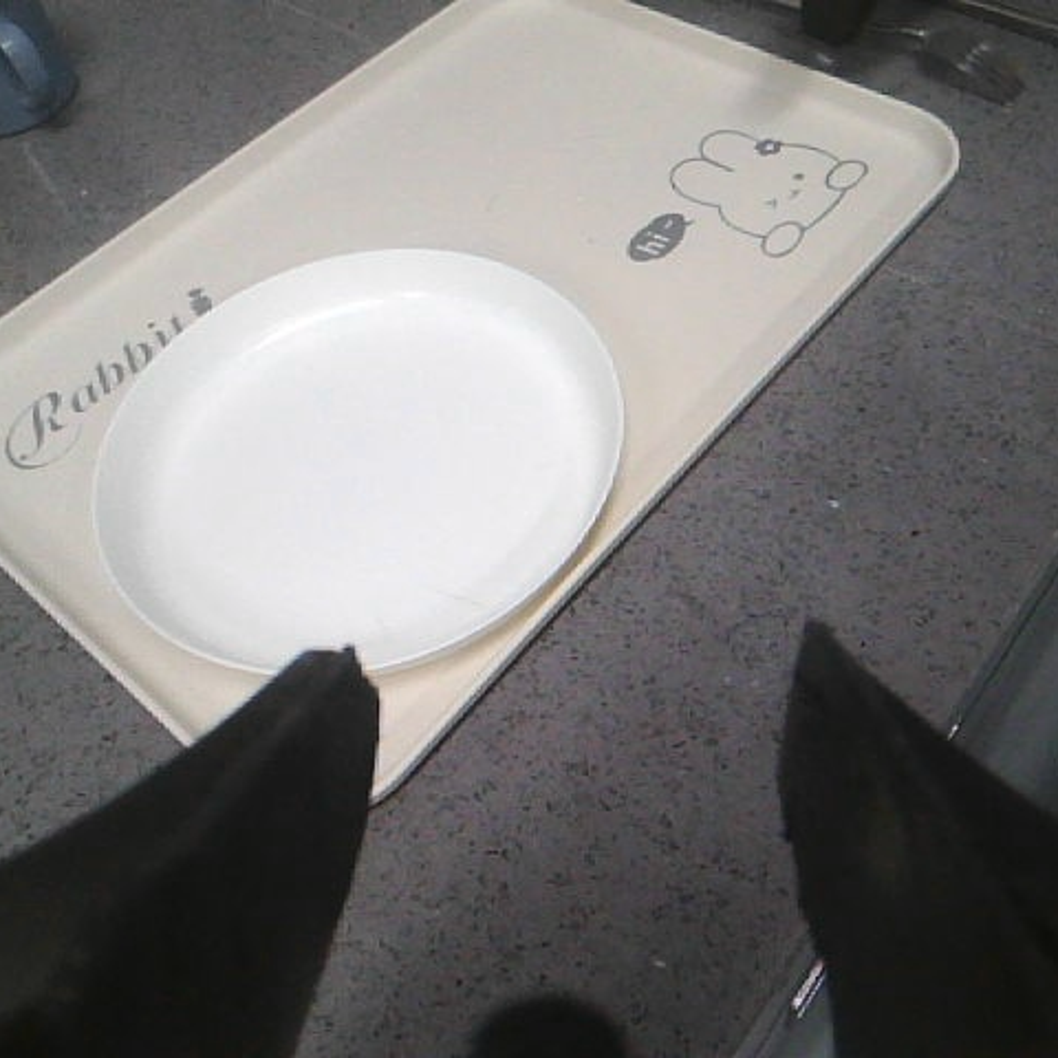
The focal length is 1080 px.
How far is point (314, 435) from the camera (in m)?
0.398
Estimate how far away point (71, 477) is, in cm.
40.1
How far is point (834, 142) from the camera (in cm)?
47.0
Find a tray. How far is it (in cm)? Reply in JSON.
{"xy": [702, 188], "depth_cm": 46.2}
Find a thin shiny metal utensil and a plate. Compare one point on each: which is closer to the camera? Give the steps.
Thin shiny metal utensil: pixel (953, 54), depth: about 50.0 cm
Plate: pixel (369, 452), depth: about 39.1 cm
Compare the depths: 39.1 < 50.0
Answer: plate
